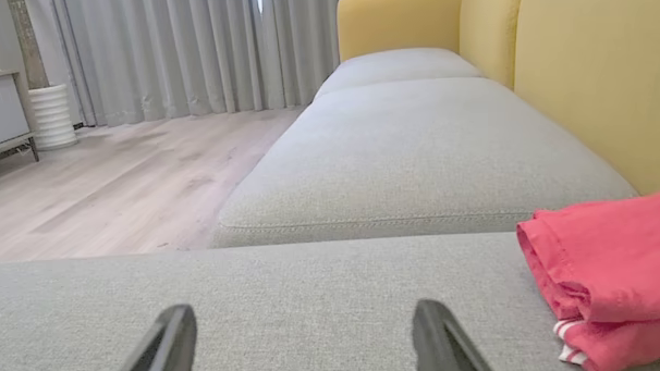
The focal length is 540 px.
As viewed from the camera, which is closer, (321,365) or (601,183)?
(321,365)

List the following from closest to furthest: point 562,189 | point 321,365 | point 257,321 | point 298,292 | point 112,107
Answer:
point 321,365
point 257,321
point 298,292
point 562,189
point 112,107

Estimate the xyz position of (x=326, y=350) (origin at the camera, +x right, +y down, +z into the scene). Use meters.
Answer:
(-0.002, 0.095, 0.299)

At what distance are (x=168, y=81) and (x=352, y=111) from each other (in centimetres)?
303.6

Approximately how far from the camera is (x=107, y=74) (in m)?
3.921

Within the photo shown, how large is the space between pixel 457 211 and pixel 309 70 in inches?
127.67

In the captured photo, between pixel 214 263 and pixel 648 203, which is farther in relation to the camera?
pixel 214 263

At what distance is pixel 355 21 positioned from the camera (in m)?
2.830

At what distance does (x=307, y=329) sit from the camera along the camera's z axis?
0.324m

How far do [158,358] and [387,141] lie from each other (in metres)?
0.791

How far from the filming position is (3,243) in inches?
67.21

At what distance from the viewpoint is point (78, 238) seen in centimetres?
167.1

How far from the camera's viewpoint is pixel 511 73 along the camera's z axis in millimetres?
1657

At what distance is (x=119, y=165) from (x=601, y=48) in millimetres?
2258

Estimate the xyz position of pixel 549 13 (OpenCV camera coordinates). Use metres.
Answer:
(0.464, -0.359, 1.239)

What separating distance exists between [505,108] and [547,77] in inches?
8.30

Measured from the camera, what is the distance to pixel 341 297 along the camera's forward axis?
0.361 m

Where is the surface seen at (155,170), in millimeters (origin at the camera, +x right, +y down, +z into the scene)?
(-800, -69, 2456)

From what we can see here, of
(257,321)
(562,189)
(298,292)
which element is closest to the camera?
(257,321)

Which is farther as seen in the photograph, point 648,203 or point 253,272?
point 253,272

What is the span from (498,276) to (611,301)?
128 millimetres

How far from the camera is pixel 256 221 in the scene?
2.223 ft

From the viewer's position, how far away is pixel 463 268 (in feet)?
1.296
